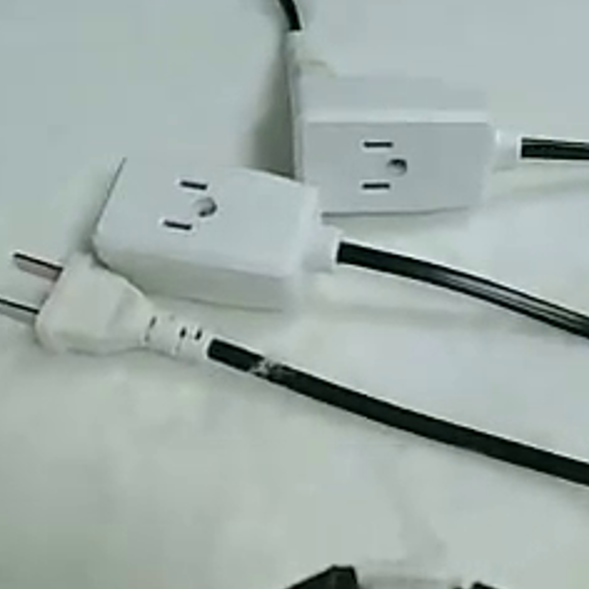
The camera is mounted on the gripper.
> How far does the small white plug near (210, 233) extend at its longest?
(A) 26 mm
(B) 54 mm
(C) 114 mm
B
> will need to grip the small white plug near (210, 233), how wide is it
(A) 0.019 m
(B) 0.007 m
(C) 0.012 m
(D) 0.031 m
D
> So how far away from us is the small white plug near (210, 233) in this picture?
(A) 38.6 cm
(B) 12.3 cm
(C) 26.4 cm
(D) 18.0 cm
C
